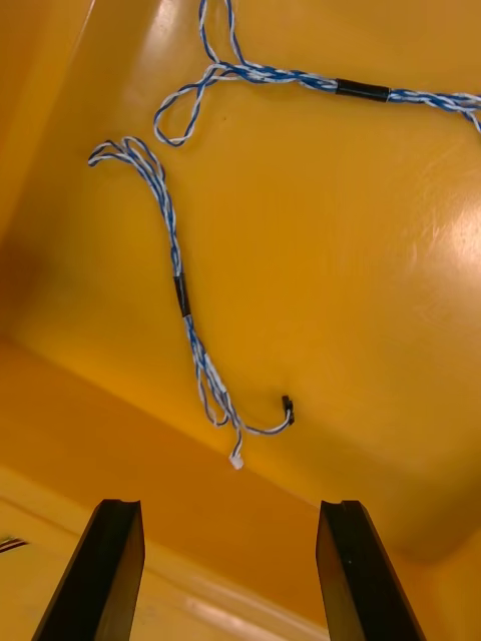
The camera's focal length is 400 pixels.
> How much farther into the scene does the spot at <231, 411> lie than the spot at <212, 203>? No need to be exact.
It's 36 mm deeper.
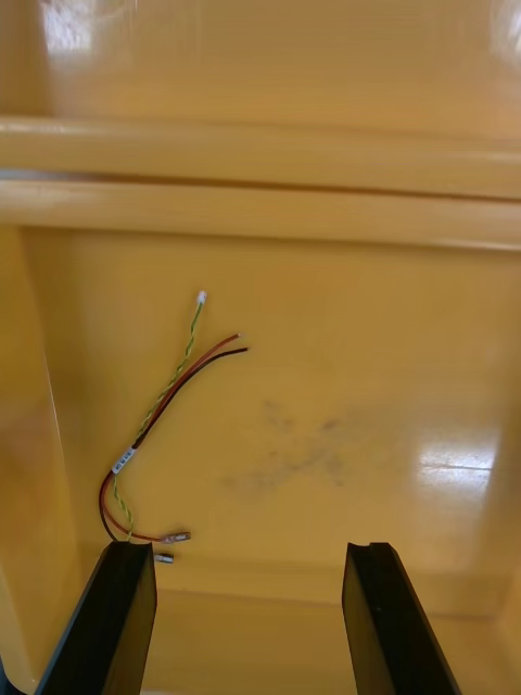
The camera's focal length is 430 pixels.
> How much farther into the scene does the spot at <316, 124> lie than the spot at <85, 191>? No need to be exact.
It's 44 mm deeper.
